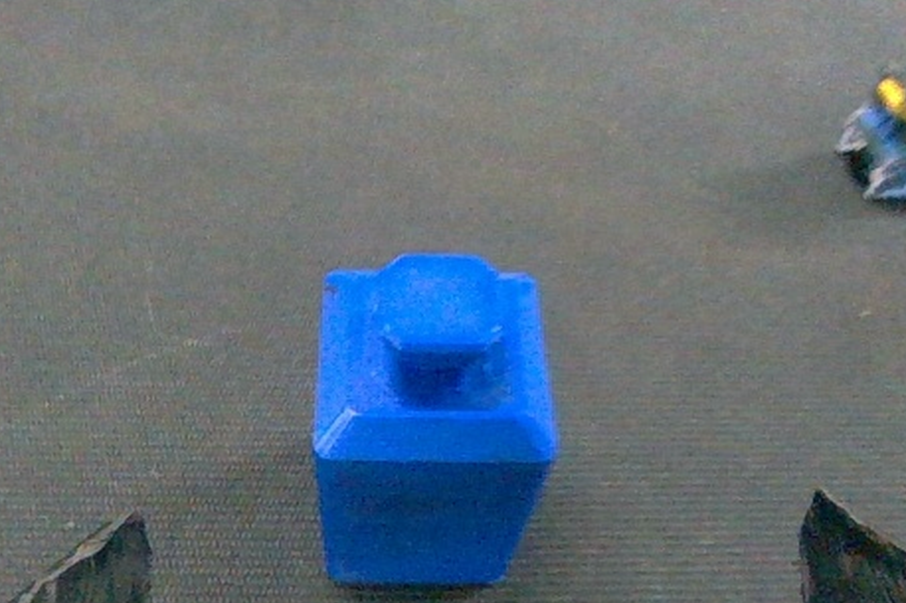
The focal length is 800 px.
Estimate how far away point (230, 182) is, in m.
0.29
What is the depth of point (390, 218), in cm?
28.6
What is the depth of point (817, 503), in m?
0.10
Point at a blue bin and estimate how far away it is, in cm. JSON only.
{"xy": [436, 433], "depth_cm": 14.7}
